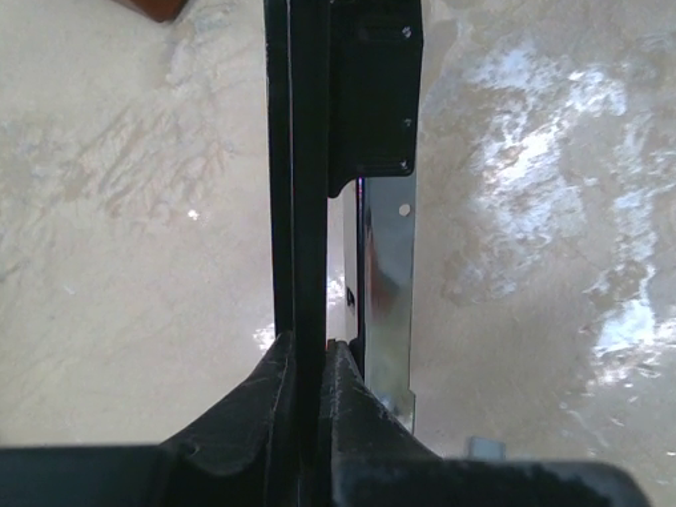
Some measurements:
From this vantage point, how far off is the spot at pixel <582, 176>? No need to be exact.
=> ~18 centimeters
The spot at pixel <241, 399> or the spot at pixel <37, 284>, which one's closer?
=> the spot at pixel <241, 399>
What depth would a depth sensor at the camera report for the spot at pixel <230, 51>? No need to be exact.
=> ~23 centimeters
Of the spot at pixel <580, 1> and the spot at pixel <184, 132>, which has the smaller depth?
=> the spot at pixel <580, 1>
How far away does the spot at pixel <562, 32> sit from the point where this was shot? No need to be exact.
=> ~19 centimeters
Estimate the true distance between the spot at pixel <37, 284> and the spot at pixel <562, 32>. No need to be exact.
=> ~27 centimeters
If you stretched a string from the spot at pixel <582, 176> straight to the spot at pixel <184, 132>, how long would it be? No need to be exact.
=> ~17 centimeters
